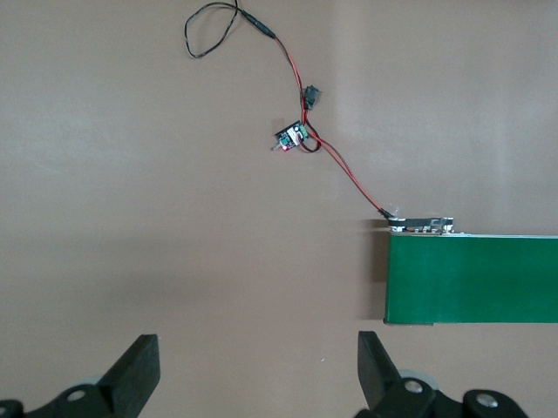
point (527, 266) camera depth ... 56.2 cm.
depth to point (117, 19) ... 55.9 cm.
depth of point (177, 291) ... 61.1 cm.
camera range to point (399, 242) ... 55.1 cm.
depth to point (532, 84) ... 60.0 cm.
